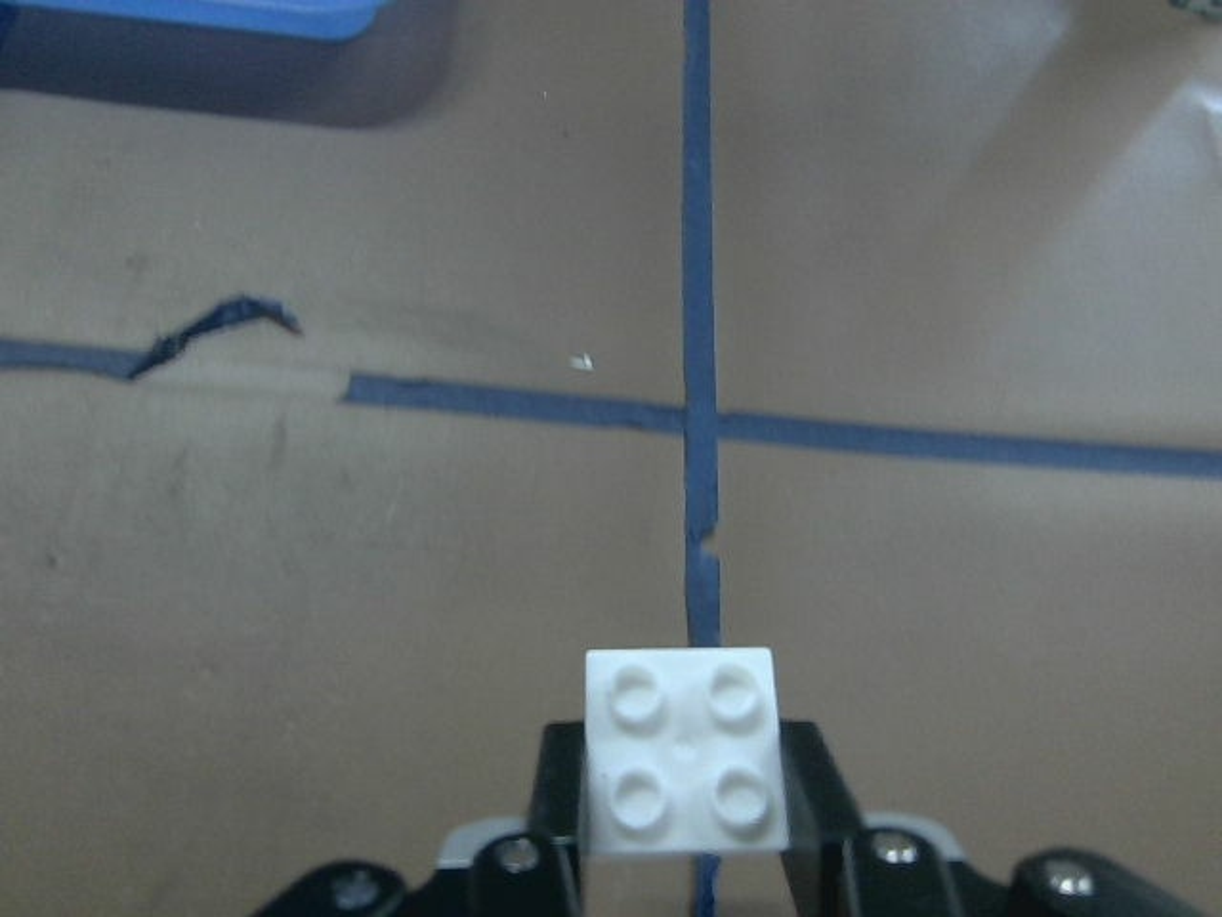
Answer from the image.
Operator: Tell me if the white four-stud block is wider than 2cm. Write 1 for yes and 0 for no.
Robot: 1
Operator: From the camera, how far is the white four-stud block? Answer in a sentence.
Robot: The camera is separated from the white four-stud block by 14.4cm.
